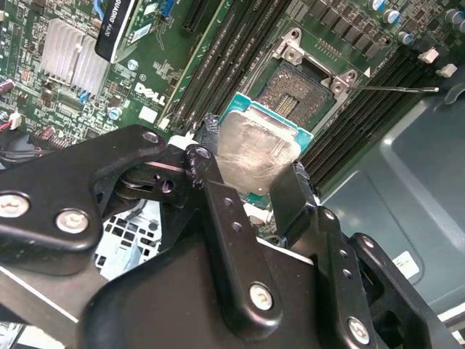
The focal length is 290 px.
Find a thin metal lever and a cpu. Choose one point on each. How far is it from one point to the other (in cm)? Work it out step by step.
Thin metal lever: at (399, 89), depth ≈ 22.7 cm
Cpu: at (261, 142), depth ≈ 14.1 cm
Offset in the image plane ≈ 13.0 cm
Depth offset = 22.7 − 14.1 = 8.6 cm
Total distance = √(offset in the image plane² + depth offset²) = √(13.0² + 8.6²) = 15.6 cm
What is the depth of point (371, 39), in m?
0.209
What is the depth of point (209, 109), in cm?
23.9
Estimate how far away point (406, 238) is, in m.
0.196
